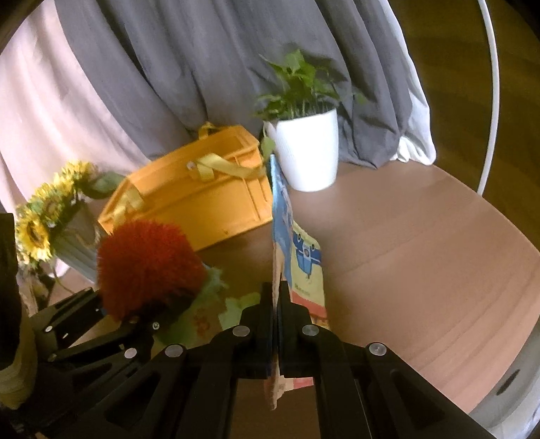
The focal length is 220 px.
I'd like the distance from the camera to the spot at (423, 233). (Unit: cm) Leave out the unit.
26.9
I'm trying to figure out if the spot at (240, 290) or the spot at (259, 416) is closer to the camera. Which?
spot at (259, 416)
How far does the spot at (377, 116) lie from the point of view of this shot, in cm? Leave out the unit.
36.5
Compute the depth of the spot at (265, 63) in camera coordinates. (Unit: cm) Leave out the unit.
39.4
Estimate the real-world distance between the spot at (445, 138) and the spot at (240, 290). (Unit: cm) Leave out the unit.
49.7
Tell me the distance from the viewpoint to the spot at (445, 138). (Unit: cm) Leave out the unit.
32.7
How far apart, point to point, are the spot at (423, 233) and the spot at (377, 116), in cm? Leave out the unit.
24.9
